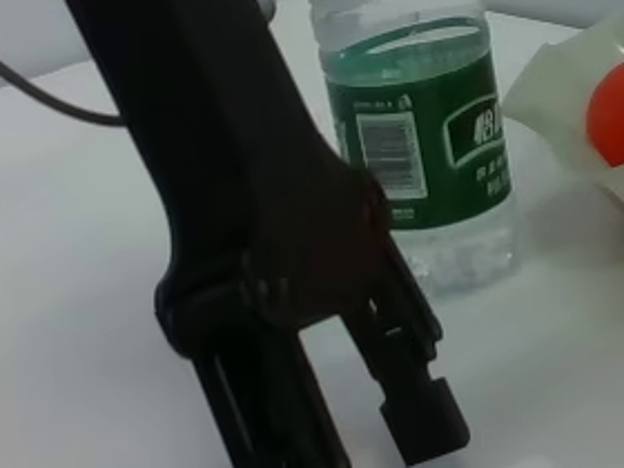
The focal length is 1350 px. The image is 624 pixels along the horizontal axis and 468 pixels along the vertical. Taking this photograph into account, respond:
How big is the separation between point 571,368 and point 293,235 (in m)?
0.16

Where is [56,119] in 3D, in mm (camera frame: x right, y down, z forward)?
(-145, -66, 780)

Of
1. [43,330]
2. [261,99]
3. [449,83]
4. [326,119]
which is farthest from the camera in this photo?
[326,119]

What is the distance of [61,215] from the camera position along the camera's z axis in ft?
2.08

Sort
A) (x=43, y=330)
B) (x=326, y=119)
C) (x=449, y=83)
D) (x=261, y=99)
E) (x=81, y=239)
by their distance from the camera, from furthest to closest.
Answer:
1. (x=326, y=119)
2. (x=81, y=239)
3. (x=43, y=330)
4. (x=449, y=83)
5. (x=261, y=99)

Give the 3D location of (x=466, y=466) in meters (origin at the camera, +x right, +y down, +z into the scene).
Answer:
(0.043, 0.065, 0.380)

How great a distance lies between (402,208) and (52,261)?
0.615 feet

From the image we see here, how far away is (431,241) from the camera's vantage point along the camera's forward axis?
464 mm

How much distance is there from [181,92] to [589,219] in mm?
266

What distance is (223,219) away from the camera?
0.940 ft

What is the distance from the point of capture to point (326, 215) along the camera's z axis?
0.978 ft

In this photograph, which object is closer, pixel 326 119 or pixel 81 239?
pixel 81 239

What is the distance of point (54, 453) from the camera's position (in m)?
0.43

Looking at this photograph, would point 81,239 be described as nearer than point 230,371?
No

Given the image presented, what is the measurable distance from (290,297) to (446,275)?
19.1 centimetres

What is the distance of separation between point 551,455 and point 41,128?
467 millimetres

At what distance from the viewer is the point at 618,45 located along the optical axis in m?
0.54

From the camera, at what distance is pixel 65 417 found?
0.45 m

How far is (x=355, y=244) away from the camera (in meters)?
0.31

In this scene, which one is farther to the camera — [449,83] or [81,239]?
[81,239]

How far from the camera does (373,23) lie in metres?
0.44

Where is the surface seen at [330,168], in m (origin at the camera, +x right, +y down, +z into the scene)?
(0.004, -0.015, 0.301)

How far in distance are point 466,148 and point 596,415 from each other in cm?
10.7
